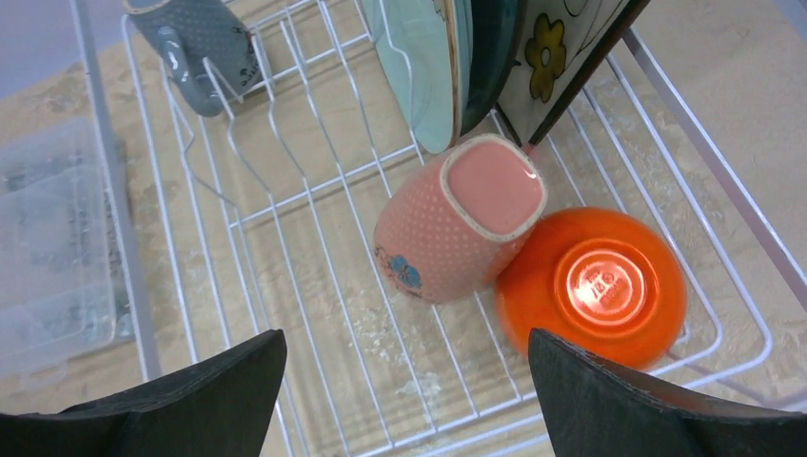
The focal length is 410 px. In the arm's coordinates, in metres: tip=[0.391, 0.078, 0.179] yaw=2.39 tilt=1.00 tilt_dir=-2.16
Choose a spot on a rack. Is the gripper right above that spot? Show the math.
Rack: at (407, 381)
Where the gripper would land: (458, 336)
Gap right in the image ≈ -0.038 m
Gap up in the image ≈ -0.031 m
Image right, in the arm's axes = (cos(yaw), sin(yaw)) = (cos(2.39), sin(2.39)) = (-0.731, 0.683)
Image up, in the arm's axes = (-sin(yaw), cos(yaw)) = (-0.683, -0.731)
Move = gap right * image right + gap up * image up = -0.038 * (-0.731, 0.683) + (-0.031) * (-0.683, -0.731) = (0.049, -0.003) m
New position = tip + move = (0.391, 0.078) + (0.049, -0.003) = (0.440, 0.075) m
Distance to move = sqrt(0.049^2 + (-0.003)^2) = 0.049 m
Lined up (within 0.02 m)? 0.049 >= 0.02, so no
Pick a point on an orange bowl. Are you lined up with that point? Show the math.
Orange bowl: at (592, 286)
Where the gripper would land: (458, 336)
Gap right in the image ≈ 0.079 m
Gap up in the image ≈ 0.025 m
Image right, in the arm's axes = (cos(yaw), sin(yaw)) = (cos(2.39), sin(2.39)) = (-0.731, 0.683)
Image up, in the arm's axes = (-sin(yaw), cos(yaw)) = (-0.683, -0.731)
Move = gap right * image right + gap up * image up = 0.079 * (-0.731, 0.683) + 0.025 * (-0.683, -0.731) = (-0.075, 0.036) m
New position = tip + move = (0.391, 0.078) + (-0.075, 0.036) = (0.316, 0.114) m
Distance to move = sqrt((-0.075)^2 + 0.036^2) = 0.083 m
Lined up (within 0.02 m)? 0.083 >= 0.02, so no
